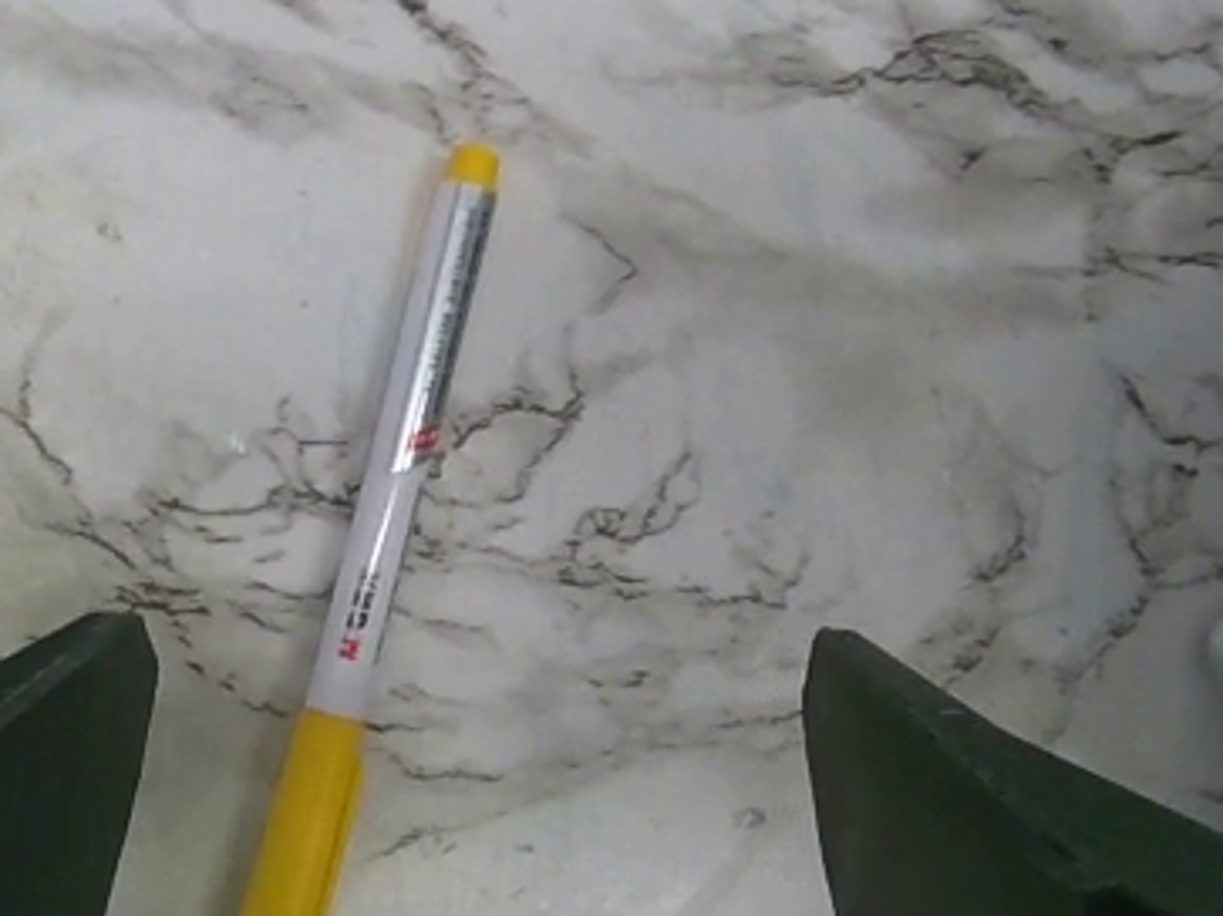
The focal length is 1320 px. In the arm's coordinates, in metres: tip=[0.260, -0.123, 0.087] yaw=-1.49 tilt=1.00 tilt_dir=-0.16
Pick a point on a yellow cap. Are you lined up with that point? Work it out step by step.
Yellow cap: pixel (318, 786)
Going straight down, the gripper lands at: (329, 647)
Gap right in the picture ≈ -0.002 m
Gap up in the picture ≈ -0.022 m
Picture right, in the arm's axes = (cos(yaw), sin(yaw)) = (cos(-1.49), sin(-1.49)) = (0.081, -0.997)
Picture up, in the arm's axes = (-sin(yaw), cos(yaw)) = (0.997, 0.081)
Move = gap right × picture right + gap up × picture up = -0.002 × (0.081, -0.997) + (-0.022) × (0.997, 0.081) = (-0.022, 0.000) m
Target = tip + move = (0.260, -0.123) + (-0.022, 0.000) = (0.238, -0.123) m
Distance to move = √((-0.022)² + 0.000²) = 0.022 m
Lined up (within 0.02 m)? 0.022 ≥ 0.02, so no
